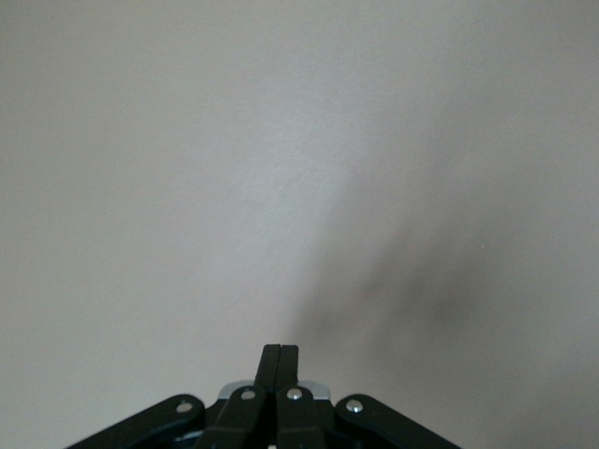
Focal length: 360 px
The distance from the camera to pixel x=20, y=303 is 12.9 in.
Pixel x=495, y=208 appears at a camera distance of 11.2 in.
The range from the camera to pixel x=469, y=193 is 11.2 in.
Along the camera's viewing axis, pixel x=577, y=298 is 11.2 in out.
The nearer to the camera, of pixel x=304, y=433 and pixel x=298, y=308, is pixel x=304, y=433.
Looking through the camera, pixel x=294, y=325 is about 12.4 in away.
Pixel x=304, y=433 and pixel x=469, y=193 sit about 9.8 in from each other.
